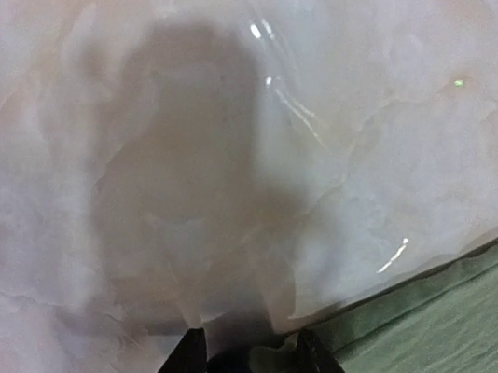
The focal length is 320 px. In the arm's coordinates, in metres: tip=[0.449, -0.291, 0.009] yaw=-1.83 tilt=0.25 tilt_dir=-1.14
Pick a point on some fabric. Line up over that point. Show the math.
Fabric: pixel (463, 328)
Going straight down, the gripper lands at: (246, 324)
Error right in the image ≈ 0.120 m
Error up in the image ≈ -0.040 m
Image right, in the arm's axes = (cos(yaw), sin(yaw)) = (cos(-1.83), sin(-1.83)) = (-0.256, -0.967)
Image up, in the arm's axes = (-sin(yaw), cos(yaw)) = (0.967, -0.256)
Move = error right · image right + error up · image up = 0.120 · (-0.256, -0.967) + (-0.040) · (0.967, -0.256) = (-0.069, -0.106) m
Goal = tip + move = (0.449, -0.291) + (-0.069, -0.106) = (0.380, -0.397) m
Length of the move = √((-0.069)² + (-0.106)²) = 0.126 m
Already lined up (within 0.02 m)? 0.126 ≥ 0.02, so no
